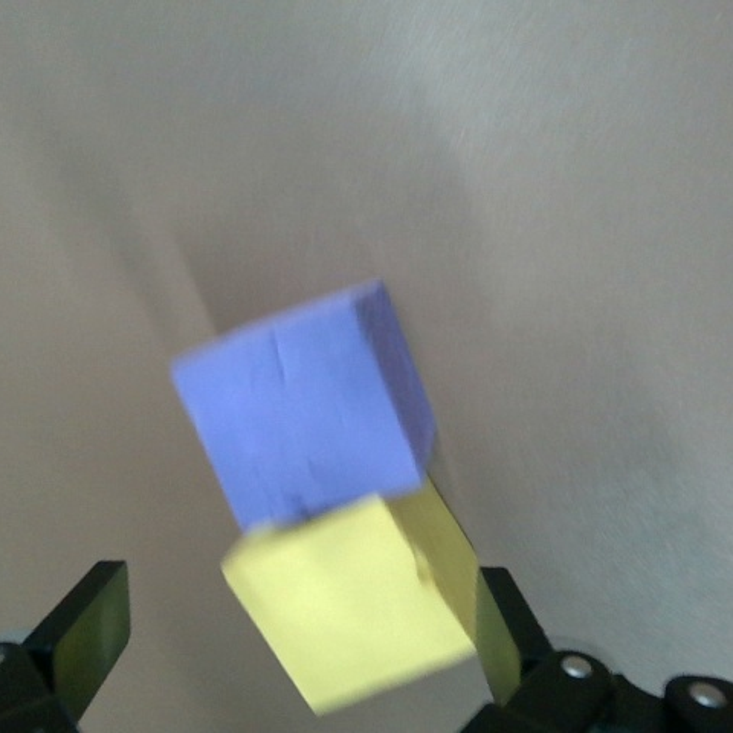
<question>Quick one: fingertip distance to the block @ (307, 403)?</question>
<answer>2.1 inches.</answer>
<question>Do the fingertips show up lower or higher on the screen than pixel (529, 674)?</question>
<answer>Higher.</answer>
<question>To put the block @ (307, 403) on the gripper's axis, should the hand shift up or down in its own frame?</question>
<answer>Up.</answer>
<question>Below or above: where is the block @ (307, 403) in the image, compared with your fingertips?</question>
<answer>Above.</answer>
